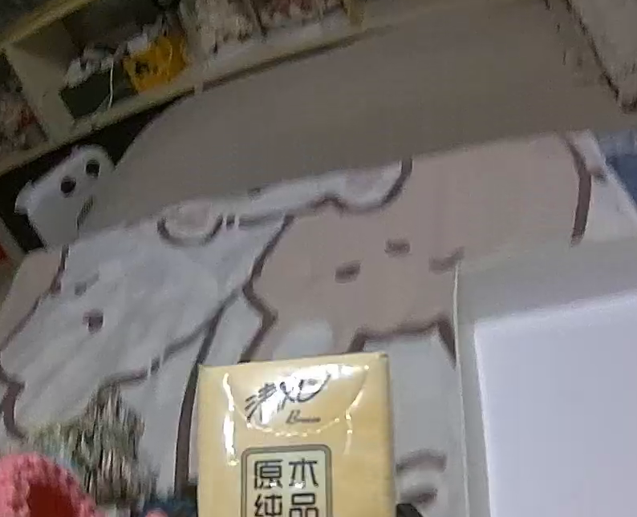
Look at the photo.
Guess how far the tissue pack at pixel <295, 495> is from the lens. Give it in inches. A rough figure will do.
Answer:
I'd say 5 inches.
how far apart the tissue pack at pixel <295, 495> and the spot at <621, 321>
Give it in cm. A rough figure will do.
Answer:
It comes to 33 centimetres.
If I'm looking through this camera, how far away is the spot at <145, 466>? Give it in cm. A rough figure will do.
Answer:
About 40 centimetres from the camera.
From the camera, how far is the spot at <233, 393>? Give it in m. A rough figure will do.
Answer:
0.13 metres or so.
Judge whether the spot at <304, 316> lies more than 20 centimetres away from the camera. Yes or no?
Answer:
Yes
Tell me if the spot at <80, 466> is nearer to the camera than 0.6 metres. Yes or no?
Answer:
Yes
